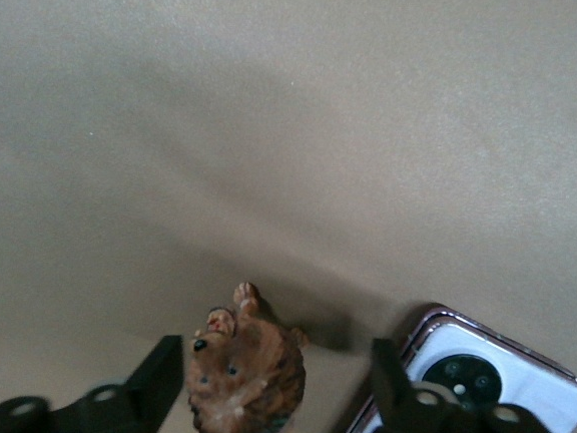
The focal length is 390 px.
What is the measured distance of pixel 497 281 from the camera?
0.15m

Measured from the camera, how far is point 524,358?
14.4 cm

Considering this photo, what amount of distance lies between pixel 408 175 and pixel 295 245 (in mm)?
51

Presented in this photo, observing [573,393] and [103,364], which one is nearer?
[573,393]

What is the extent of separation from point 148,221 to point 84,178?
0.099 ft

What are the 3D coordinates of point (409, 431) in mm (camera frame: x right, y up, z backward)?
(29, -51, -90)

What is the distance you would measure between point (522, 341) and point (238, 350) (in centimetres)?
12.0

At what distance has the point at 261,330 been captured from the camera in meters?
0.11

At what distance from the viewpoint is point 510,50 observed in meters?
0.13

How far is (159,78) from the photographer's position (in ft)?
0.48

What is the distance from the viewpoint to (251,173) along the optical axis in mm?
150

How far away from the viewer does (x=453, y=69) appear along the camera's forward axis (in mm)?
135

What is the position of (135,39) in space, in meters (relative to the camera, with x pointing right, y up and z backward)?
(-0.056, 0.065, -0.144)

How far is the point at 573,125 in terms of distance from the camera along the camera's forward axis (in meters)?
0.14

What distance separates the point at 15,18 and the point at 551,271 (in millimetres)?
224

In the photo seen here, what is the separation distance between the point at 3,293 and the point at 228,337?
12.7 centimetres

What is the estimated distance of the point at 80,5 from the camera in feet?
0.47

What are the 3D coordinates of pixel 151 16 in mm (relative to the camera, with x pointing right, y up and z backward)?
(-49, 72, -142)

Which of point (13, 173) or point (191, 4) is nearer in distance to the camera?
point (191, 4)

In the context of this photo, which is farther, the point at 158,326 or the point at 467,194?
the point at 158,326

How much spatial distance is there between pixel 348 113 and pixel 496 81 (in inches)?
2.09
